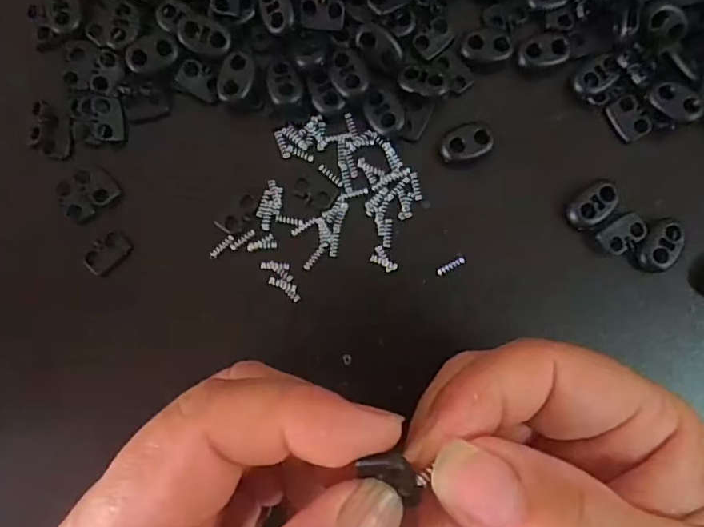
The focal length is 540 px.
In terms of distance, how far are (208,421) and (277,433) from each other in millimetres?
14

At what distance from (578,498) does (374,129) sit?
0.493ft

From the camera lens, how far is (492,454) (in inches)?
4.45

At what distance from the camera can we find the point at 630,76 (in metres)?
0.21

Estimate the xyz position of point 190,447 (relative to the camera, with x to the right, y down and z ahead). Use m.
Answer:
(-0.032, 0.036, 0.107)

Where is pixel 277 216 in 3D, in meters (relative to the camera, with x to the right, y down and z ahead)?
(-0.029, -0.019, 0.212)

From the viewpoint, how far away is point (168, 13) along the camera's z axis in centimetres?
21.7

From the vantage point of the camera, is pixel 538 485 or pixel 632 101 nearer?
pixel 538 485

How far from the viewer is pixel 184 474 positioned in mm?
105

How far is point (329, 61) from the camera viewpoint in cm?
21.0

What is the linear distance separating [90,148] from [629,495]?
0.22 m

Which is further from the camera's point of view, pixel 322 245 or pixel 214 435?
pixel 322 245

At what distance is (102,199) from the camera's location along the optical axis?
8.28 inches

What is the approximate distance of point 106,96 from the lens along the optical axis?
0.21 metres

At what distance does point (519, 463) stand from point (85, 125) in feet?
0.66

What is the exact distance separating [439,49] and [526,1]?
3.9cm

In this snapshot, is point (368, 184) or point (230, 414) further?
point (368, 184)

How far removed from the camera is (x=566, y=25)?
0.716 feet

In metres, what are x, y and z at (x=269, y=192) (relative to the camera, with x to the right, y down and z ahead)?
(-0.033, -0.028, 0.213)

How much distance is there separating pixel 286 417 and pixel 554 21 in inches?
7.64

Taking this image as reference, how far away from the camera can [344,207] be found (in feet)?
0.70
